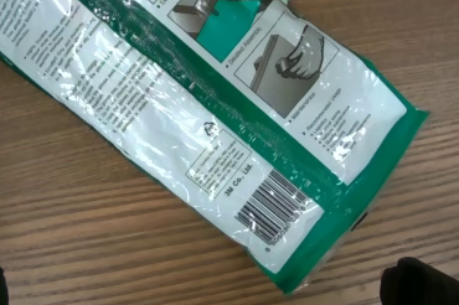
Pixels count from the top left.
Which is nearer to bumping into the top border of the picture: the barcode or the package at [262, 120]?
the package

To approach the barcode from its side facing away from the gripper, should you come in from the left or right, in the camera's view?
right

